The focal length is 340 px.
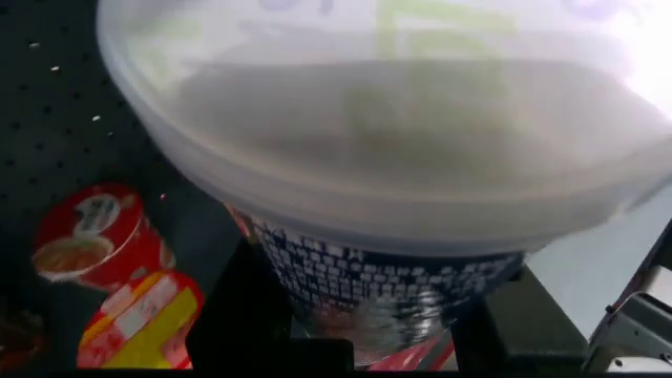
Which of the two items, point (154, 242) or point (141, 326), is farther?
point (154, 242)

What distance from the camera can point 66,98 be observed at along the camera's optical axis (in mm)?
291

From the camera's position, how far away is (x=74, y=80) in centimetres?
28.8

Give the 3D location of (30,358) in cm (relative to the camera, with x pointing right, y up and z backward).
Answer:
(-30.6, -16.5, -34.0)

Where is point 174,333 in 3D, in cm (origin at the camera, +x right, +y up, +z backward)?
(-11.9, -10.3, -25.0)

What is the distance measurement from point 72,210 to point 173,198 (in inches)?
4.42

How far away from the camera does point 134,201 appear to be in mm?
333

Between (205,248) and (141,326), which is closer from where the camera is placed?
(141,326)

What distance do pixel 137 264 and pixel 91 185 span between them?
97mm

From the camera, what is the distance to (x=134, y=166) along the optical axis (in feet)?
1.218

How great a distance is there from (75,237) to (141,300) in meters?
0.103

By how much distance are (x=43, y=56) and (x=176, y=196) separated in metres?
0.198

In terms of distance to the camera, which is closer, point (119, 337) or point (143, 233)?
point (119, 337)

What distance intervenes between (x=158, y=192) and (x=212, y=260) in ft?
0.347

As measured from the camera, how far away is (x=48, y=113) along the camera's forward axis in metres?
0.288

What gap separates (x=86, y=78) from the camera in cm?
29.4

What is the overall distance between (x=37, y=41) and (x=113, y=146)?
0.359 ft

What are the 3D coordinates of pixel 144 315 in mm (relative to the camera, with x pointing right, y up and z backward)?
(-146, -93, -258)

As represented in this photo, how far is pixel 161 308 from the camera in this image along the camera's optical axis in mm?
261

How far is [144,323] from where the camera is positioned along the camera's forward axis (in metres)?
0.255

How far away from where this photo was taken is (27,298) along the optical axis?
35.4 cm
